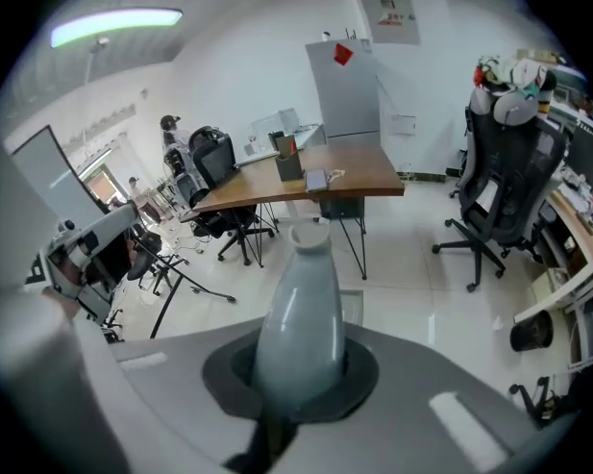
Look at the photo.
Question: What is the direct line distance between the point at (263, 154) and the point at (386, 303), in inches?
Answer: Straight line: 53.5 inches.

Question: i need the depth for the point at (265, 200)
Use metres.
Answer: 0.551 metres from the camera.

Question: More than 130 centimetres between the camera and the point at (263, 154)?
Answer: no

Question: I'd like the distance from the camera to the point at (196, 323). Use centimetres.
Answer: About 101.6 centimetres.

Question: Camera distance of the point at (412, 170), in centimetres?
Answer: It's 148.5 centimetres away.

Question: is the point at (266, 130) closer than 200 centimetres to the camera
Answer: yes

